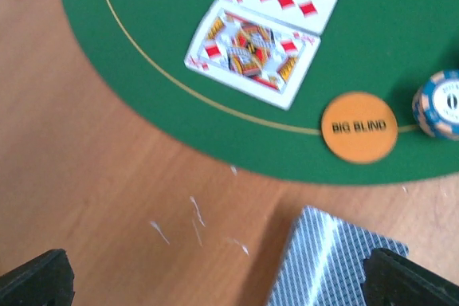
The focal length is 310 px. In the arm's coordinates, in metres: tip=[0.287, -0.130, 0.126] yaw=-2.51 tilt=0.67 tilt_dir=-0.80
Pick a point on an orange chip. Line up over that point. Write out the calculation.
Orange chip: at (359, 127)
Going straight down, the gripper lands at: (236, 246)
Error right in the picture ≈ 0.084 m
Error up in the picture ≈ 0.077 m
Picture right, in the arm's axes = (cos(yaw), sin(yaw)) = (cos(-2.51), sin(-2.51)) = (-0.807, -0.590)
Picture up, in the arm's axes = (-sin(yaw), cos(yaw)) = (0.590, -0.807)
Move = error right × picture right + error up × picture up = 0.084 × (-0.807, -0.590) + 0.077 × (0.590, -0.807) = (-0.022, -0.112) m
New position = tip + move = (0.287, -0.130) + (-0.022, -0.112) = (0.265, -0.242) m
Distance to move = √((-0.022)² + (-0.112)²) = 0.114 m
Already lined up (within 0.02 m)? 0.114 ≥ 0.02, so no
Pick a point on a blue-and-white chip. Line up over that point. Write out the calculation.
Blue-and-white chip: at (445, 104)
Going straight down, the gripper lands at: (236, 246)
Error right in the picture ≈ 0.129 m
Error up in the picture ≈ 0.084 m
Picture right, in the arm's axes = (cos(yaw), sin(yaw)) = (cos(-2.51), sin(-2.51)) = (-0.807, -0.590)
Picture up, in the arm's axes = (-sin(yaw), cos(yaw)) = (0.590, -0.807)
Move = error right × picture right + error up × picture up = 0.129 × (-0.807, -0.590) + 0.084 × (0.590, -0.807) = (-0.055, -0.144) m
New position = tip + move = (0.287, -0.130) + (-0.055, -0.144) = (0.232, -0.274) m
Distance to move = √((-0.055)² + (-0.144)²) = 0.154 m
Already lined up (within 0.02 m)? 0.154 ≥ 0.02, so no
